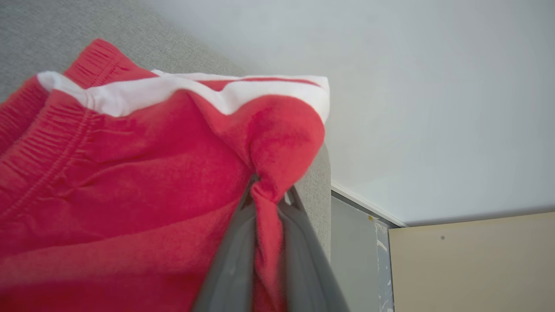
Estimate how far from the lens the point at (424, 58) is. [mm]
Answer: 302 mm
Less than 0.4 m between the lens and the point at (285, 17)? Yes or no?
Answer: yes
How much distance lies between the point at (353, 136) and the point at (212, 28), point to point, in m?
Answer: 0.334 m
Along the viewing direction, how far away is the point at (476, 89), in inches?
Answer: 12.8 in
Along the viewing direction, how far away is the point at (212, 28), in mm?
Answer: 312 mm
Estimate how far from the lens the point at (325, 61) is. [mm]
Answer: 329 mm
